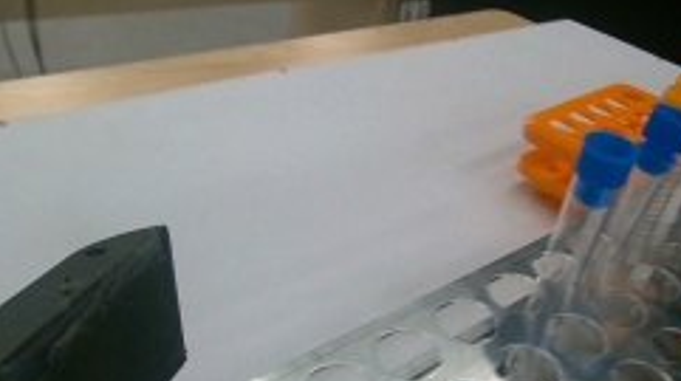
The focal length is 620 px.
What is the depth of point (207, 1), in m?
1.69
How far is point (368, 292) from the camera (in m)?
0.29
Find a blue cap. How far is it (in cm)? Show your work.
Location: (608, 156)
Opposite edges: (582, 204), (617, 136)
Apparent span = √((617 − 582)² + (204 − 136)²) = 76 px
True span ≈ 2.2 cm
Distance = focal length × true span ÷ apparent span = 620 × 2.2 ÷ 76 = 17.9 cm
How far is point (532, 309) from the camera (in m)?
0.19
